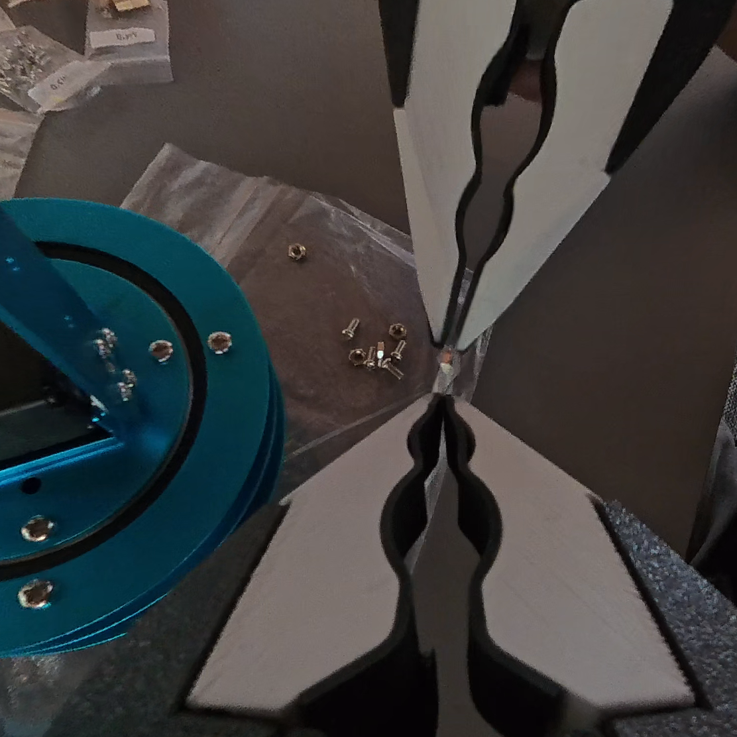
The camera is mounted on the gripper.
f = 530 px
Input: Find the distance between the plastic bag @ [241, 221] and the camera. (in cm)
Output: 27 cm.
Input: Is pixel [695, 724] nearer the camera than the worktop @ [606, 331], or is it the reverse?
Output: Pixel [695, 724].
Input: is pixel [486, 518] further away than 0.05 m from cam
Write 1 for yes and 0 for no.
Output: 1
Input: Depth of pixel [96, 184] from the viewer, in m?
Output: 0.28 m.
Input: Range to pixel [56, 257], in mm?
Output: 168 mm.
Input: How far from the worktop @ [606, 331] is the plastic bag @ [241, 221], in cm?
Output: 17 cm.
